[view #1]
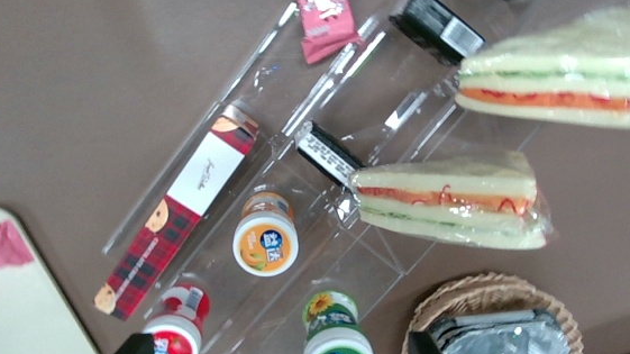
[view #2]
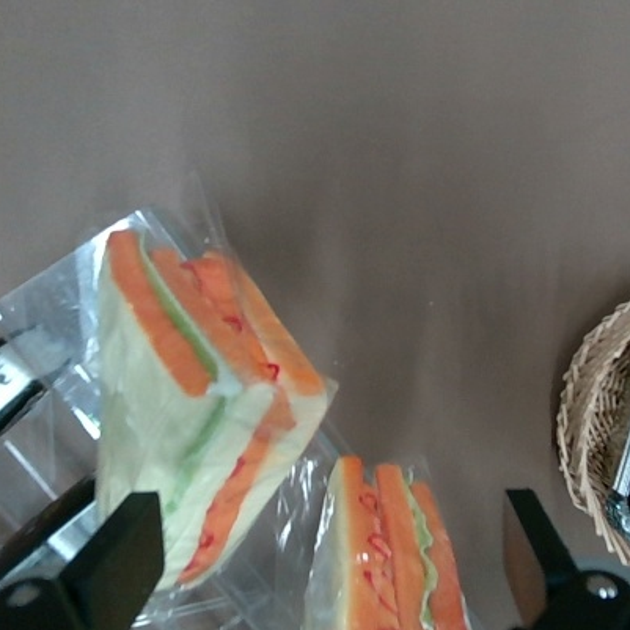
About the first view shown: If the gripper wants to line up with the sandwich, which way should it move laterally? Right.
